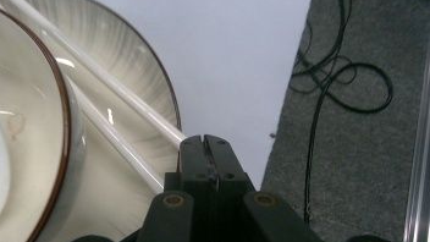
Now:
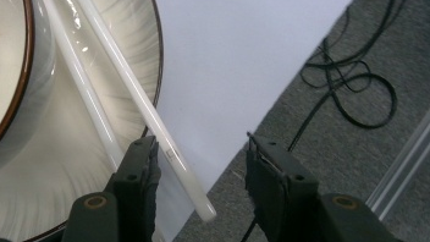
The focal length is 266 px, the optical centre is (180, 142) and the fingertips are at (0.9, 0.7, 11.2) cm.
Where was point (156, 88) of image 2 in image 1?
[176, 116]
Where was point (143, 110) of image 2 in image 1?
[172, 140]
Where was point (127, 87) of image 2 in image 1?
[154, 126]
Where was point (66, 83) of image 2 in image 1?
[93, 144]
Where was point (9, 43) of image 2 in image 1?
[35, 124]
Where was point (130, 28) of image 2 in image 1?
[136, 76]
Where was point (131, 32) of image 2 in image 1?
[138, 79]
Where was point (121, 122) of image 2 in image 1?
[154, 161]
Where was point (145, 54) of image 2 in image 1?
[156, 92]
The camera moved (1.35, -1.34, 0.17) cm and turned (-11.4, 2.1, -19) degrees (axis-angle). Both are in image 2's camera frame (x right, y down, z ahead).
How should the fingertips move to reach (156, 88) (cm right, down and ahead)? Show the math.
Same point in image 1: (176, 116)
Lens distortion: small
Corrected for the turn = (176, 116) rotated by (11.4, -2.1, 19) degrees = (184, 60)
Disparity in x = 184 − 156 = 28 px
Pixels from centre = 184 − 180 = 4 px
Depth = (focal length × move right − pixels from centre × move ahead) ÷ disparity = (266 × 1.35 − 4 × 0.17) ÷ 28 = (359.1 − 0.68) ÷ 28 = 358.42 ÷ 28 = 12.8 cm
Right of the camera = (x − centre x) × depth ÷ focal length = (156 − 180) × 12.8 ÷ 266 = -1.2 cm
Down from the camera = (y − centre y) × depth ÷ focal length = (88 − 142) × 12.8 ÷ 266 = -2.6 cm
From the fingertips = (right, down, depth) − fingertips = (-1.2, -2.6, 12.8) − (0.9, 0.7, 11.2) = (-2.1, -3.3, 1.6) cm
Between the fingers? no
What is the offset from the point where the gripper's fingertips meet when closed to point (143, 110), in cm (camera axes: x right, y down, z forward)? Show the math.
Same point in image 1: (172, 140)
Lens distortion: small
Corrected for the turn = (172, 140) rotated by (11.4, -2.1, 19) degrees = (172, 83)
Disparity in x = 172 − 143 = 29 px
Pixels from centre = 172 − 180 = -8 px
Depth = (focal length × move right − pixels from centre × move ahead) ÷ disparity = (266 × 1.35 − (-8) × 0.17) ÷ 29 = (359.1 − (-1.36)) ÷ 29 = 360.46 ÷ 29 = 12.4 cm
Right of the camera = (x − centre x) × depth ÷ focal length = (143 − 180) × 12.4 ÷ 266 = -1.7 cm
Down from the camera = (y − centre y) × depth ÷ focal length = (110 − 142) × 12.4 ÷ 266 = -1.5 cm
From the fingertips = (right, down, depth) − fingertips = (-1.7, -1.5, 12.4) − (0.9, 0.7, 11.2) = (-2.6, -2.2, 1.2) cm
Between the fingers? no
